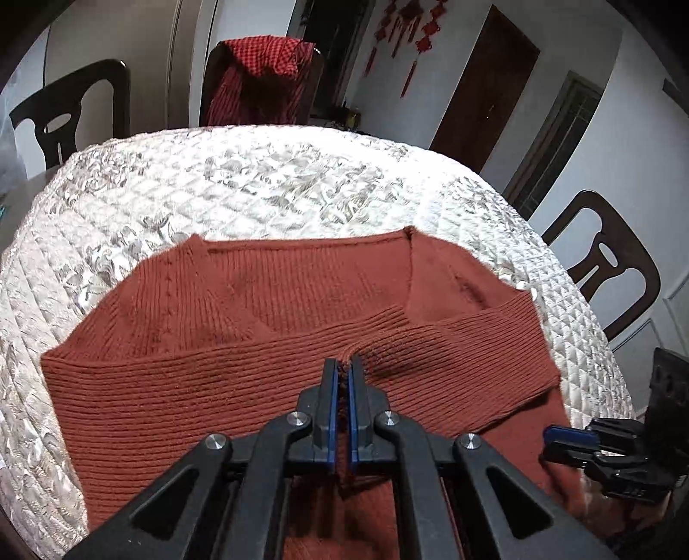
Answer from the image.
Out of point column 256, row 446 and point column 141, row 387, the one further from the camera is point column 141, row 387.
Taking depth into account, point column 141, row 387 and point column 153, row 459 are 3.7 cm apart.
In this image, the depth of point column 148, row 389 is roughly 9.9 cm.
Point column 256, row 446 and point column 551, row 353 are 29.3 cm apart.
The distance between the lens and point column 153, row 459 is 8.1 cm.
